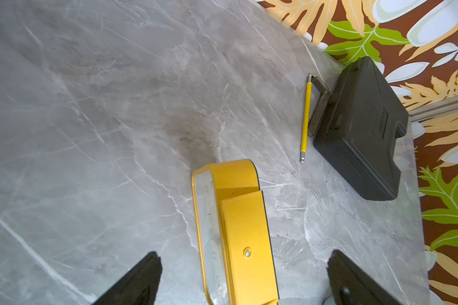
How far must I push the gripper forward so the fingertips line up with the yellow-handled driver at x=305, y=117, in cm? Tell me briefly. -> 28.1 cm.
Does the TCP fall short of the black case at x=358, y=131 after 10 cm along its heading? Return a boolean. -> true
